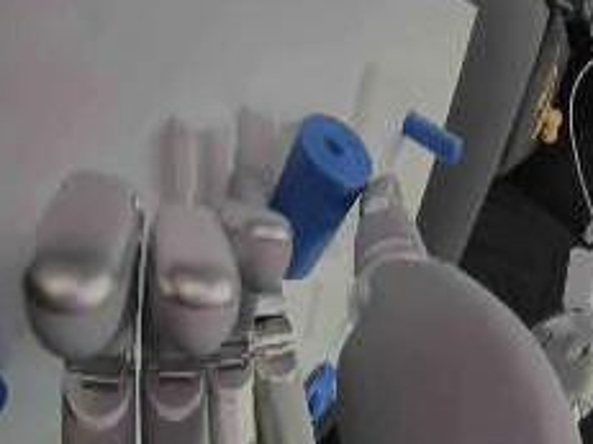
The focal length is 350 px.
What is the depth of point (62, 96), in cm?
8.0
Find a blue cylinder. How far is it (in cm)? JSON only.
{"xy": [324, 170], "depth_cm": 12.8}
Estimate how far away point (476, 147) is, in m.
0.445
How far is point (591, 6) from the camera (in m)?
0.790
